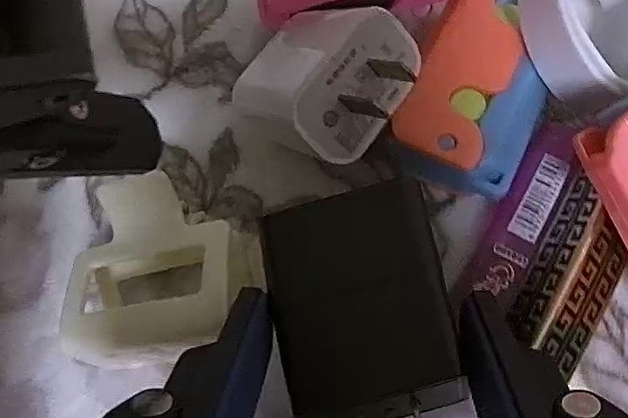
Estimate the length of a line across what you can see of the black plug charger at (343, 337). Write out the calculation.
Physical span ≈ 3.7 cm
Edges: (279, 352), (452, 313)
Span in the image = √((452 - 279)² + (352 - 313)²) = 177 px
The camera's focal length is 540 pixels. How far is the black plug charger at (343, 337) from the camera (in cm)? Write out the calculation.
Distance = focal length × physical span / span in the image = 540 × 3.7 / 177 = 11.3 cm
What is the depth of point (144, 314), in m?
0.121
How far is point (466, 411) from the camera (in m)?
0.129
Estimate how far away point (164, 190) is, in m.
0.139
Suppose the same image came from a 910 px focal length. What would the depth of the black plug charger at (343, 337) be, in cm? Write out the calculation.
Distance = focal length × physical span / span in the image = 910 × 3.7 / 177 = 19.0 cm
